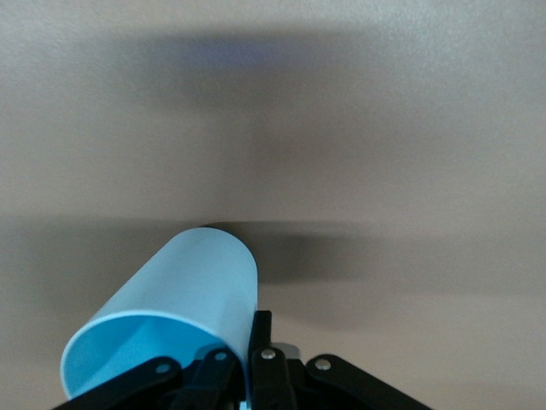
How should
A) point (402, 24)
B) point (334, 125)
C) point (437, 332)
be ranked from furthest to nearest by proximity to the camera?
point (437, 332) → point (334, 125) → point (402, 24)

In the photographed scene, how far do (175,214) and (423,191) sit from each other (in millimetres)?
136

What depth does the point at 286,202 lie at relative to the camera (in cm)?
17.9

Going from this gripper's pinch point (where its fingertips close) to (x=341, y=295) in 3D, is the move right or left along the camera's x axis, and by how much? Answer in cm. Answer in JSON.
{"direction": "right", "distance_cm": 5.1}

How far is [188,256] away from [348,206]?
0.086m

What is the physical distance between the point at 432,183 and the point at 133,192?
16.2cm

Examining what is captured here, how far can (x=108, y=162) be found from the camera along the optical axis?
18.2cm

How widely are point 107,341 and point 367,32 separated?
18.2 centimetres

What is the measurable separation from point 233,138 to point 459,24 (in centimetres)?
11.0

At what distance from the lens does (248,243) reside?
7.65 inches

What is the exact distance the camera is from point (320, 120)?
0.520ft

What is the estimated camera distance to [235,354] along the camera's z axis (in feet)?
0.391

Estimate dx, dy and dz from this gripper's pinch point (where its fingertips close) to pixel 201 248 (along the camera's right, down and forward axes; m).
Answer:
(-0.026, -0.039, 0.002)

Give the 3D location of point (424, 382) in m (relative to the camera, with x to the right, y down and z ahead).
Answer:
(0.102, 0.121, 0.224)

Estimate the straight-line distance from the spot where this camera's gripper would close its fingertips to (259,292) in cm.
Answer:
4.5

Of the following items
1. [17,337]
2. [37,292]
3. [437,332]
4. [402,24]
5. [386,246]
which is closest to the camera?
[402,24]

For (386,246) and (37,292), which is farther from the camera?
(37,292)

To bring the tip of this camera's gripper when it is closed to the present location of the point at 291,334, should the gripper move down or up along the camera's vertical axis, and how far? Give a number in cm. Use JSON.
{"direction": "down", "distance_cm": 2.6}

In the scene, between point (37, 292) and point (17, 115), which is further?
point (37, 292)

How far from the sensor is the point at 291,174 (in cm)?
17.2

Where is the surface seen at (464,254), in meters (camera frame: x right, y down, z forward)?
(0.103, 0.026, 0.179)

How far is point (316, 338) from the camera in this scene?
0.219 metres

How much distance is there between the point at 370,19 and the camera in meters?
0.137

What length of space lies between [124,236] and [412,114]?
0.574ft

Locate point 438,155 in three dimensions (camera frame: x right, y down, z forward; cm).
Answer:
(7.8, -2.5, 15.8)

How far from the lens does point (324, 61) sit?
0.481 feet

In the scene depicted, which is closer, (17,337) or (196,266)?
(196,266)
